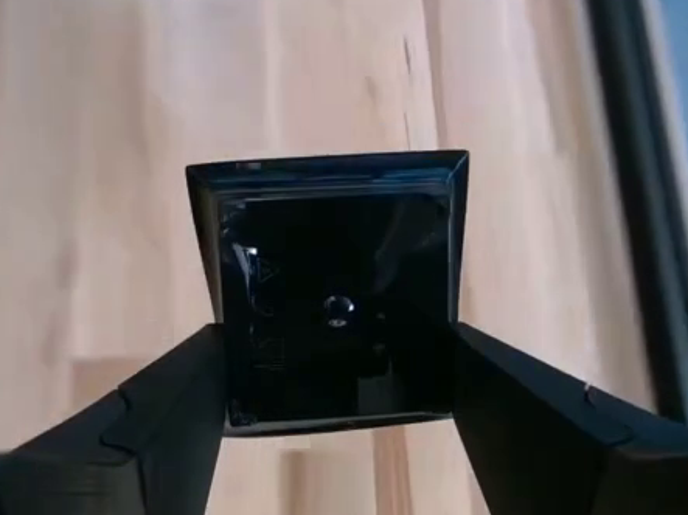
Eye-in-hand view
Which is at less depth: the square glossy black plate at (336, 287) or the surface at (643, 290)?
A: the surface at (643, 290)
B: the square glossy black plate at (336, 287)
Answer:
B
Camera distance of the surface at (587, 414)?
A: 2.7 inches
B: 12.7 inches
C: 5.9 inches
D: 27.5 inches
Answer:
A
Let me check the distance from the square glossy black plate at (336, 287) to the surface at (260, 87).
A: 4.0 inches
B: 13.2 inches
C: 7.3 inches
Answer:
C
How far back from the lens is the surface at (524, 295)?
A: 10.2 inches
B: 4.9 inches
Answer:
A
